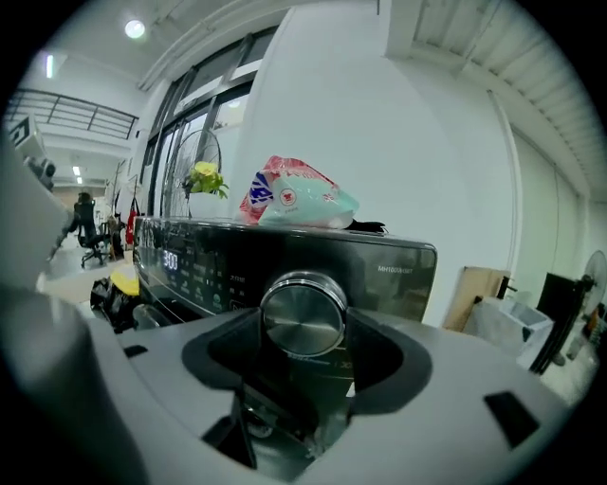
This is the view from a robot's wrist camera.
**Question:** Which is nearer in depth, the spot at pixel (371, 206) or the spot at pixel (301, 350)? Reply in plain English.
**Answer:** The spot at pixel (301, 350) is closer to the camera.

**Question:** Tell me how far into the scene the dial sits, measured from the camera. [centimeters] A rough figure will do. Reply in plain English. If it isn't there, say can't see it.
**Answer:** It's about 9 cm away.

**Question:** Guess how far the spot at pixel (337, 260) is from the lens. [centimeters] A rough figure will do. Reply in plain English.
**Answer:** The spot at pixel (337, 260) sits about 10 cm away.

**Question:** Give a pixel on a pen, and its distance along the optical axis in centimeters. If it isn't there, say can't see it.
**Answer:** can't see it

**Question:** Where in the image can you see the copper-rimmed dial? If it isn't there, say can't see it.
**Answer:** can't see it

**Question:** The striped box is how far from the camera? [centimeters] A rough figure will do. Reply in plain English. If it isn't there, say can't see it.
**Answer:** can't see it

